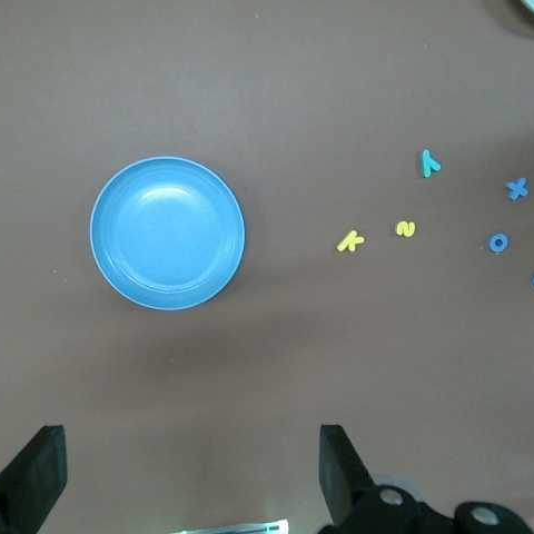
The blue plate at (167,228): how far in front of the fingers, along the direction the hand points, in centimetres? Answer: 41.2 centimetres
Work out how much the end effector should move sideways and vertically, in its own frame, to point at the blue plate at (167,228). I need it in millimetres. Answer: left 61 millimetres and up 83 millimetres
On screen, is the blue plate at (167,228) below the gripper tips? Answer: no
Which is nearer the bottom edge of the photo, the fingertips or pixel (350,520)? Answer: pixel (350,520)
